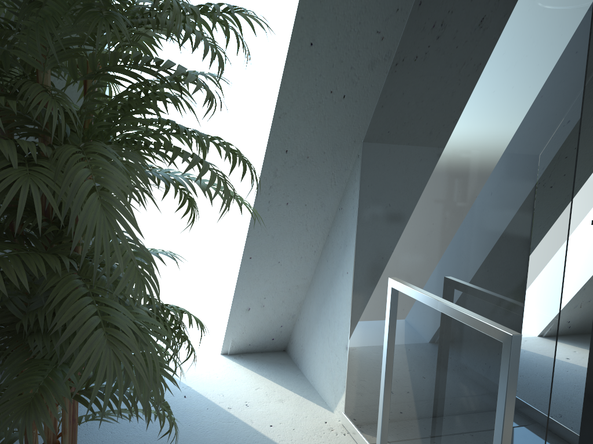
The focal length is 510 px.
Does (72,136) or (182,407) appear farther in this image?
(182,407)

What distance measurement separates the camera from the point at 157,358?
3.17 ft

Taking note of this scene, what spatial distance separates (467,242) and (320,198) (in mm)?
1053

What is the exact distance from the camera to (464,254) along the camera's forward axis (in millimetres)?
1607

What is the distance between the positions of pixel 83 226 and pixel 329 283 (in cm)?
200

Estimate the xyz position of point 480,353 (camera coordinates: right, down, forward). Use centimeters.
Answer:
(55, 39, 153)

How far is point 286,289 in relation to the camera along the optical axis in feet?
9.86

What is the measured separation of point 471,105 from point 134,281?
3.73 feet

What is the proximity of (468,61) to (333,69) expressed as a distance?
24.2 inches

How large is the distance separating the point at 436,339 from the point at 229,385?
1497 millimetres

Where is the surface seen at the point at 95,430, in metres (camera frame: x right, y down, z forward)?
(-0.91, 0.94, 2.32)

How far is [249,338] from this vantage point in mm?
3272

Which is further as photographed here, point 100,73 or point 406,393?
point 406,393

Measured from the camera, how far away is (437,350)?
5.71ft

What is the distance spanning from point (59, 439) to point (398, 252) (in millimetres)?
1664

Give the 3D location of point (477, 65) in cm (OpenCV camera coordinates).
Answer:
(55, -48, 157)

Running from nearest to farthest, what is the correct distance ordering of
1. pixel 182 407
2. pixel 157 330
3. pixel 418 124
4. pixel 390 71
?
pixel 157 330 < pixel 418 124 < pixel 390 71 < pixel 182 407

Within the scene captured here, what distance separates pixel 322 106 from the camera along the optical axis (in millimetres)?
2180

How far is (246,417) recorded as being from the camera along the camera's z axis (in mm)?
2515

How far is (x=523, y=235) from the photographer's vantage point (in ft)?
4.48

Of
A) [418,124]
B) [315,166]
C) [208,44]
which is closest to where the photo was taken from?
[208,44]

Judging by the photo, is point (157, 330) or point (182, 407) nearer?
point (157, 330)

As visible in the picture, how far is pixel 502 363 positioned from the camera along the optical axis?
4.09ft
